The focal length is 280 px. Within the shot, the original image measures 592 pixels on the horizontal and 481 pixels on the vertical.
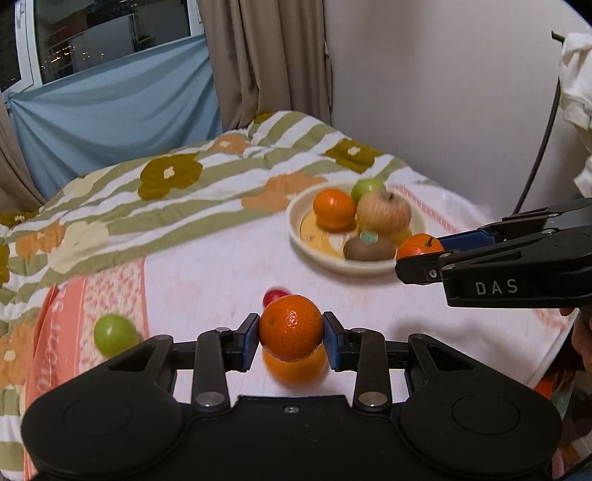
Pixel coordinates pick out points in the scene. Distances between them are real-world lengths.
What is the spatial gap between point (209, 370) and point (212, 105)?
159.0 centimetres

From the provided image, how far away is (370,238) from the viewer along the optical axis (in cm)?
31.4

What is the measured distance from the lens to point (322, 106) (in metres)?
1.406

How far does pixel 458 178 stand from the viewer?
913 millimetres

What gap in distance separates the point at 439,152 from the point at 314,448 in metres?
1.173

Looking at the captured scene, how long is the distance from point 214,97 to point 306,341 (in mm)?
1562

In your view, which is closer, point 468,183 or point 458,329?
point 458,329

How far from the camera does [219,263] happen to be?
36.2 cm

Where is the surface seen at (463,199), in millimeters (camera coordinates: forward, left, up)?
(401, -294, 99)

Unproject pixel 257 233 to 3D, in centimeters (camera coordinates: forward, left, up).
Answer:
(40.3, 5.0, 3.5)

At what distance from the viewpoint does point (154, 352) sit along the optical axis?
0.085 metres

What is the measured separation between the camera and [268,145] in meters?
1.146

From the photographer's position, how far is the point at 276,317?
134 millimetres

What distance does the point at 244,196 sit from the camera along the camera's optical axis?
82.2 centimetres

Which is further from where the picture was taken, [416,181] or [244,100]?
[244,100]

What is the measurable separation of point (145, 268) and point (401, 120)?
1157 mm

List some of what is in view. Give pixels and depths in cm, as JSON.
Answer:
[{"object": "mandarin", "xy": [291, 328], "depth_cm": 13.0}]

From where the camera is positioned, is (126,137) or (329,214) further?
(126,137)
